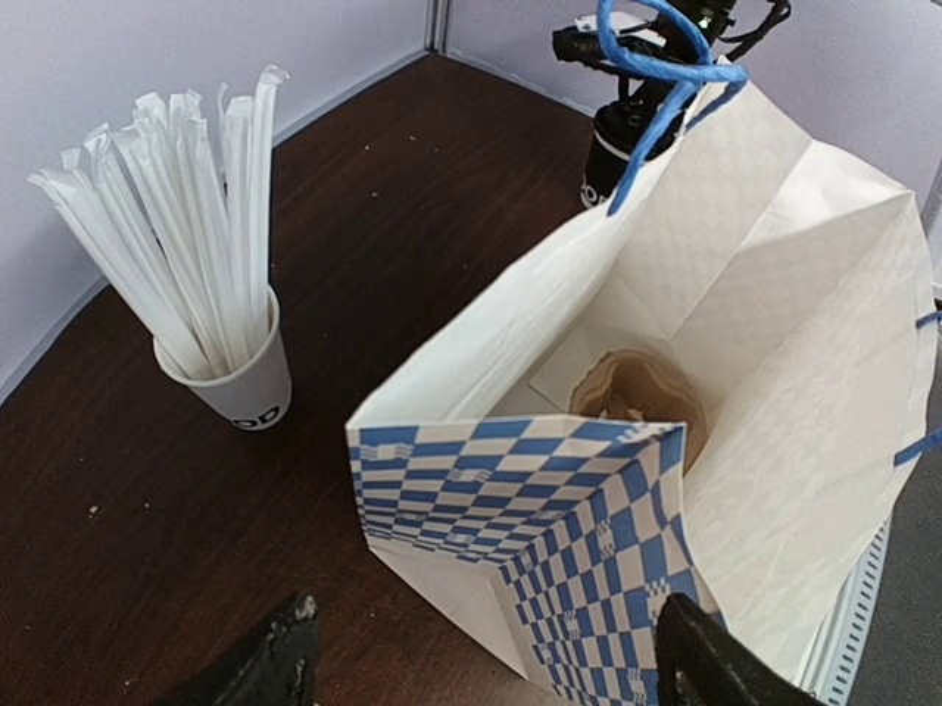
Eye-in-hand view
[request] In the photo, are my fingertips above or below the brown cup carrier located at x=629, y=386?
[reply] Below
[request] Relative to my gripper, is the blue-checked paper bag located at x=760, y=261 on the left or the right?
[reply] Right
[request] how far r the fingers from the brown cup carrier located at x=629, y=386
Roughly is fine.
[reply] 0.33 metres
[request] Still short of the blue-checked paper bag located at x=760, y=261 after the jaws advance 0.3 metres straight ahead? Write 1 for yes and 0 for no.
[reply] 0
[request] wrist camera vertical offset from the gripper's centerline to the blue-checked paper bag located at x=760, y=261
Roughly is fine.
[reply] 0.04 metres up
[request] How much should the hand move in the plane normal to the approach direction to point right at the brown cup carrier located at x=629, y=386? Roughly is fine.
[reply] 0.12 metres right, 0.09 metres down
